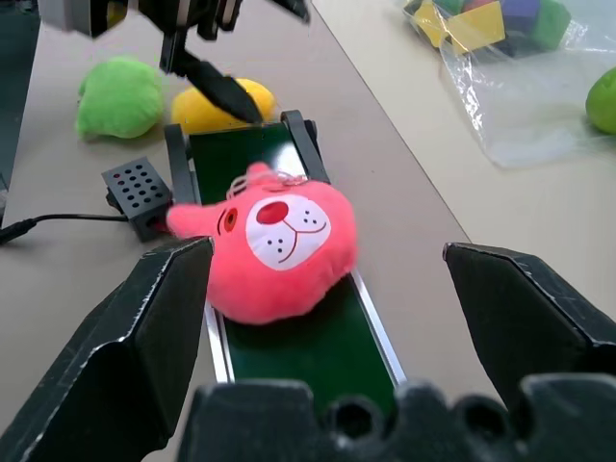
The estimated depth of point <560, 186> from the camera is 376 millimeters.
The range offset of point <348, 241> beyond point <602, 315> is 162 millimeters.
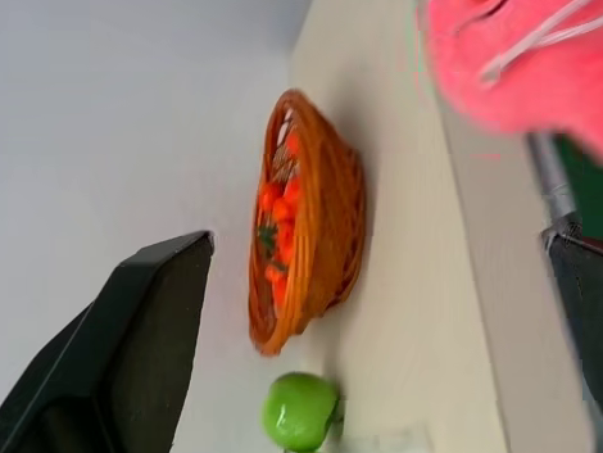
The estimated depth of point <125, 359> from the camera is 66 millimeters.
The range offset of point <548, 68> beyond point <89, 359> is 69 millimeters.
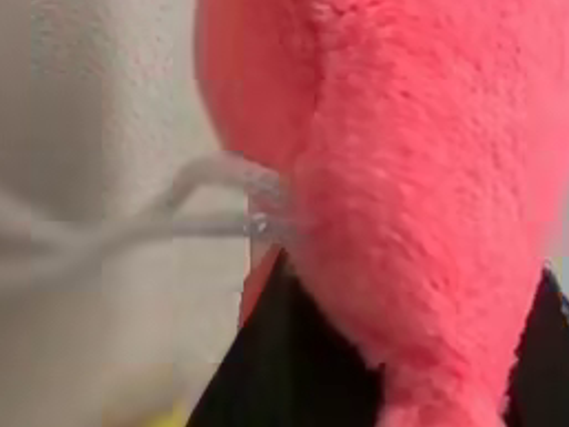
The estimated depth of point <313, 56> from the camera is 63 millimeters.
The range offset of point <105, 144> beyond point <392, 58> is 112 millimeters.
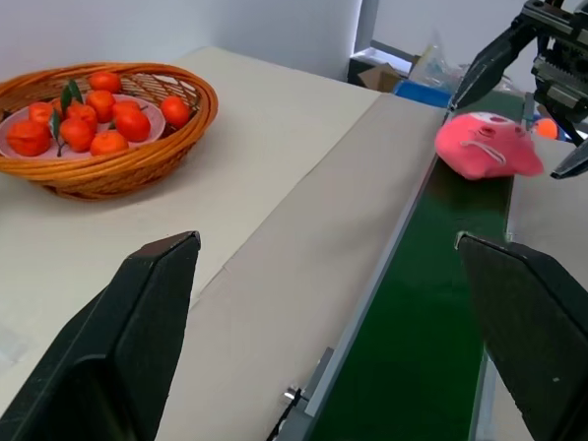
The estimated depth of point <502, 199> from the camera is 370 millimeters.
